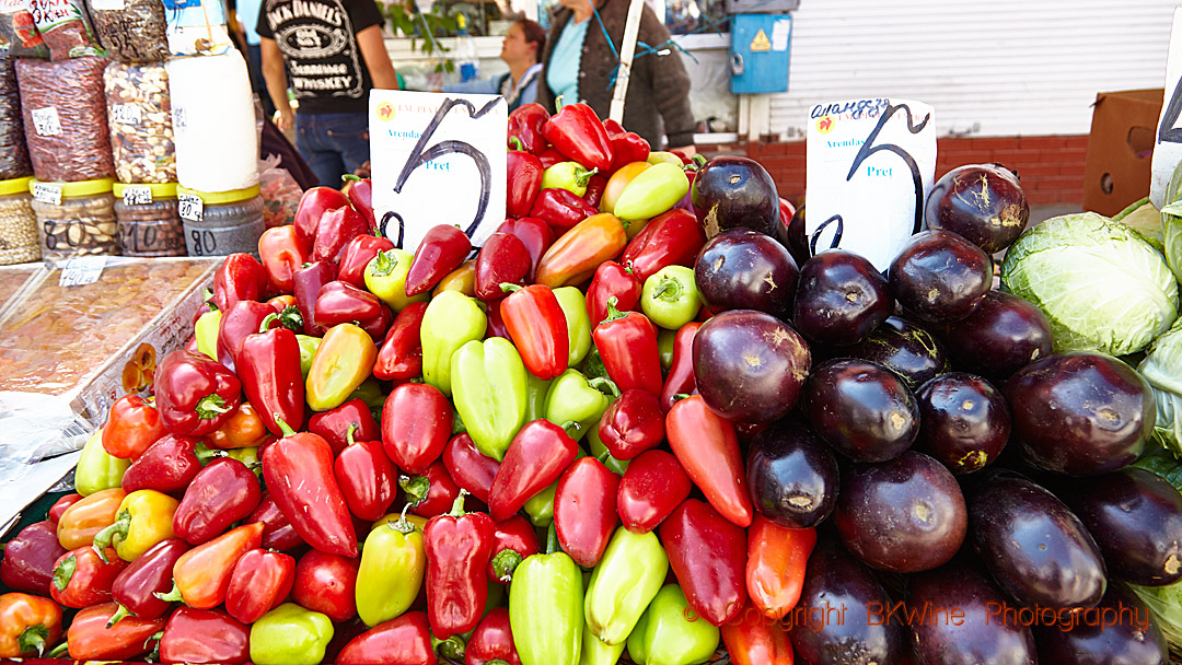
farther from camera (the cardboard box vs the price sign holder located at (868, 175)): cardboard box
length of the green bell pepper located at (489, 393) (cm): 12.6
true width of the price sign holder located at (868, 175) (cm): 14.1
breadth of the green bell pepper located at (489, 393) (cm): 8.0
